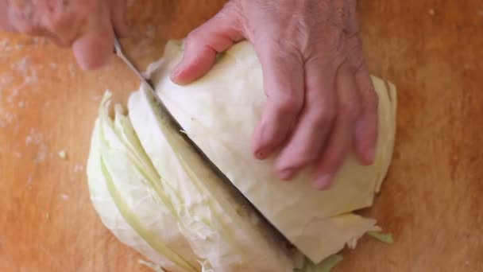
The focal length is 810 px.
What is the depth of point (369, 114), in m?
0.547
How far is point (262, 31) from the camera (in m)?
0.538
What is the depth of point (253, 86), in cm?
53.6
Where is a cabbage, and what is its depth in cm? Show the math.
Location: (258, 182)
Edge pixels: (156, 63), (375, 230)
Size in the image = sqrt((375 - 156)**2 + (230 - 63)**2) = 275 px
Actual size ~ 18.5 cm
Depth = focal length * actual size / size in the image = 810 * 18.5 / 275 = 54.5 cm
